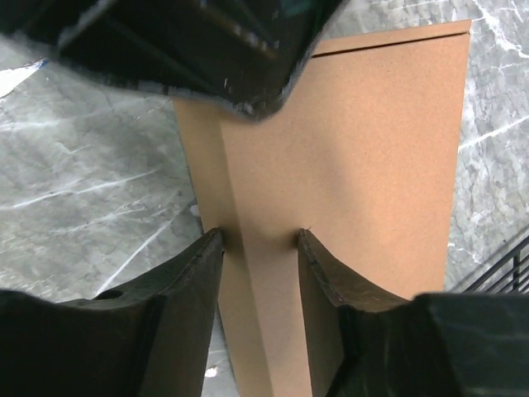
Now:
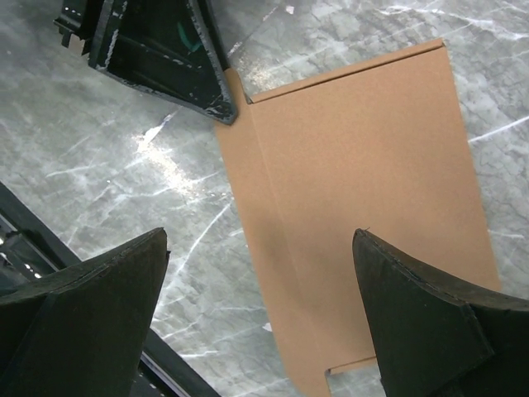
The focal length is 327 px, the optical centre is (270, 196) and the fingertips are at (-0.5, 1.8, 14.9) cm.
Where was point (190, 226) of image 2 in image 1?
[96, 258]
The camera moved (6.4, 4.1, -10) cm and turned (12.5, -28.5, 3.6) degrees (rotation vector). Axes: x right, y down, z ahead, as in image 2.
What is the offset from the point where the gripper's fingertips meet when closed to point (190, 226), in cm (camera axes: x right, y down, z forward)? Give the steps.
Match in image 1: (96, 258)
Lens distortion: small
With the camera's turn undone = (96, 258) rotated by (-12.5, 28.5, -3.6) degrees = (274, 331)
Disparity in y = 331 - 226 = 105 px
Pixels from centre = 331 - 196 = 135 px
Depth = (focal length · move down - pixels from centre · move ahead) / disparity = (327 · 4.1 - 135 · (-10)) / 105 = (1340.7 - (-1350)) / 105 = 2690.7 / 105 = 25.6 cm
Right of the camera = (x - centre x) · depth / focal length = (190 - 270) · 25.6 / 327 = -6.3 cm
Down from the camera = (y - centre y) · depth / focal length = (226 - 196) · 25.6 / 327 = 2.3 cm
From the fingertips = (right, down, depth) - fingertips = (-6.3, 2.3, 25.6) - (-0.5, 1.8, 14.9) = (-5.8, 0.5, 10.7) cm
Between the fingers? no
